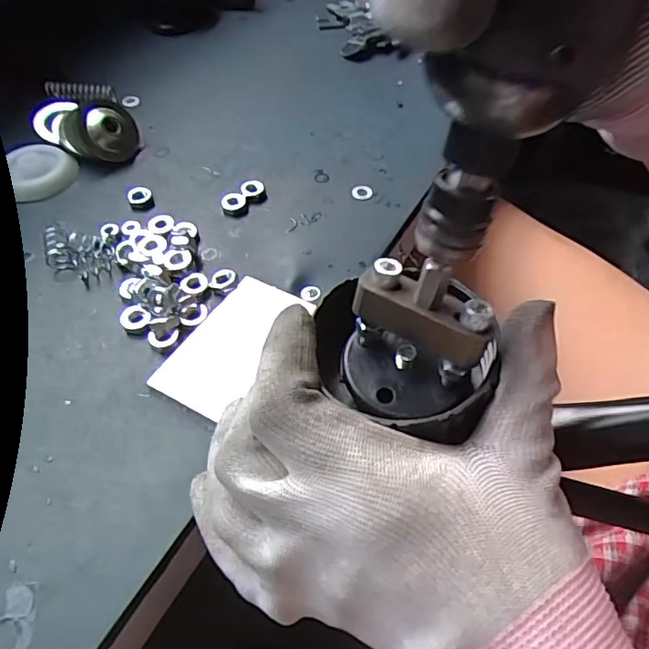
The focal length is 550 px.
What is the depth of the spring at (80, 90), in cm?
39.1
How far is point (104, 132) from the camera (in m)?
0.337
